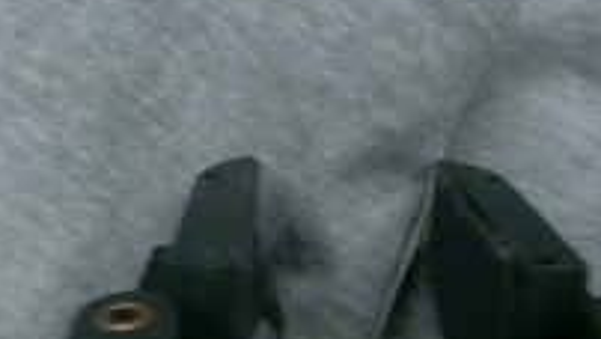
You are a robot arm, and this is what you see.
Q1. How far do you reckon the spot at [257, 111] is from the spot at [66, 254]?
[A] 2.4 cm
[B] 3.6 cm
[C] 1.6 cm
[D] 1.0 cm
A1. B

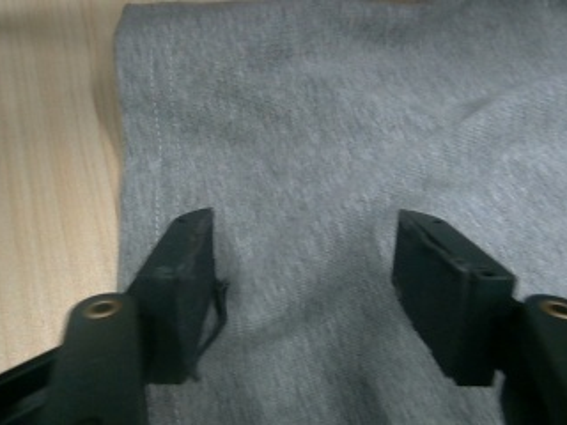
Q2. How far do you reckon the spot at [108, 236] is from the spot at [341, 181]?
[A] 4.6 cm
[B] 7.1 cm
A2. B

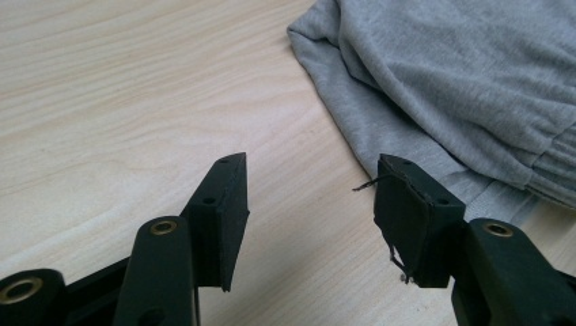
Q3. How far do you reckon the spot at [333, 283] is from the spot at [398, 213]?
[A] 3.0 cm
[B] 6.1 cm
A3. B

